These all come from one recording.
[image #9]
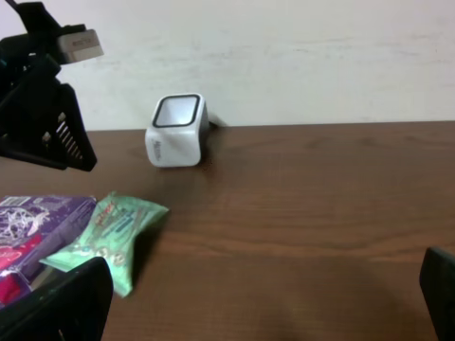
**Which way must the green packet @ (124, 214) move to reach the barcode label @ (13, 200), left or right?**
left

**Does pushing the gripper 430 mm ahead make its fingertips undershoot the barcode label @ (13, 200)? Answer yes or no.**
no

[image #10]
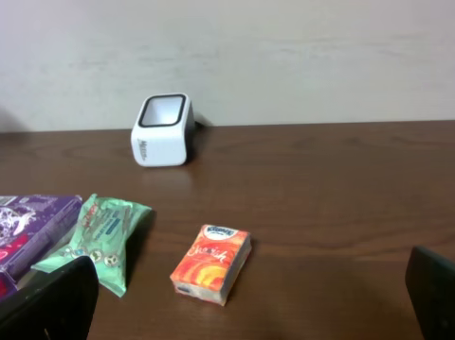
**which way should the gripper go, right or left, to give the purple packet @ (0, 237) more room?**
right

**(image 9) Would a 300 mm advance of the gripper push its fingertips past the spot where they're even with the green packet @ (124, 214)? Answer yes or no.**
yes

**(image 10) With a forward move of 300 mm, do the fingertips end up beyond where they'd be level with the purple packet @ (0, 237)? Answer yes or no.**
yes

